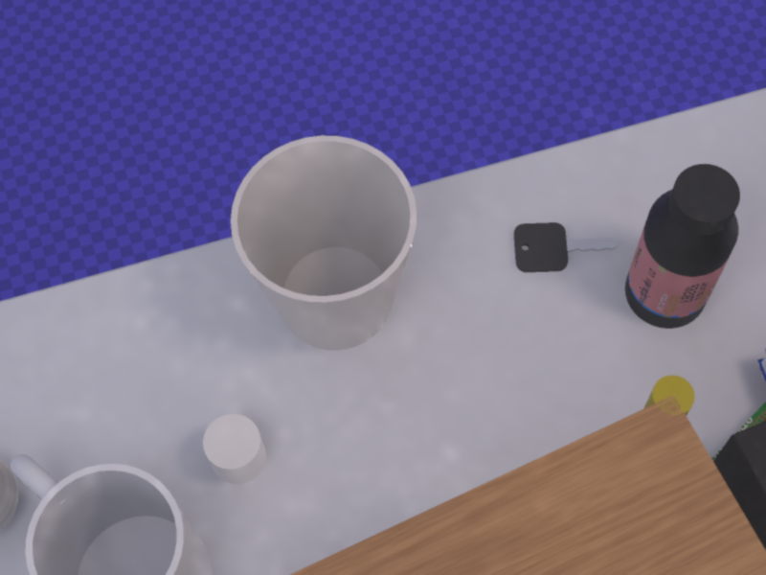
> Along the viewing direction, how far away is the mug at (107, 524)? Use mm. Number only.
653
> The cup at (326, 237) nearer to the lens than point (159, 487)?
nope
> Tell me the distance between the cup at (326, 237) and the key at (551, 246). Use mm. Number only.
120
